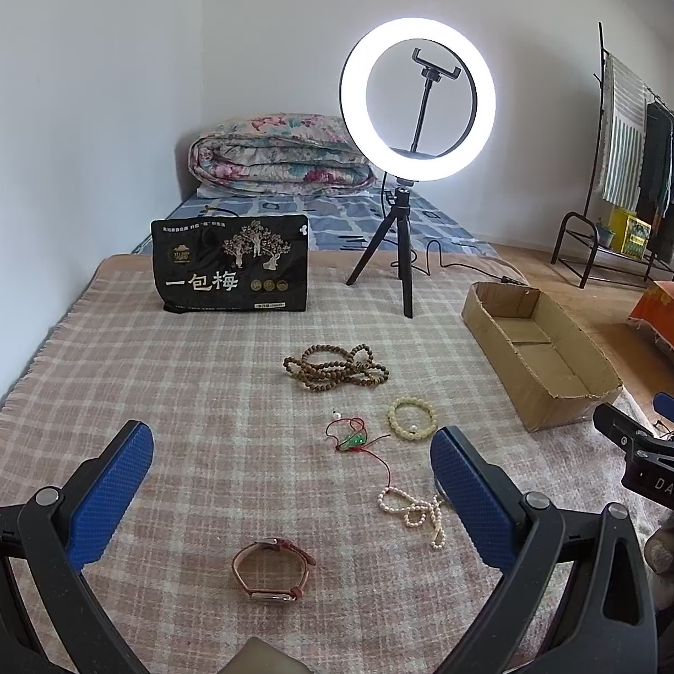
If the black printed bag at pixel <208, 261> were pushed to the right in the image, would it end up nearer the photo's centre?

Yes

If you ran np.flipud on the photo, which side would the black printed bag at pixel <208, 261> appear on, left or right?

Left

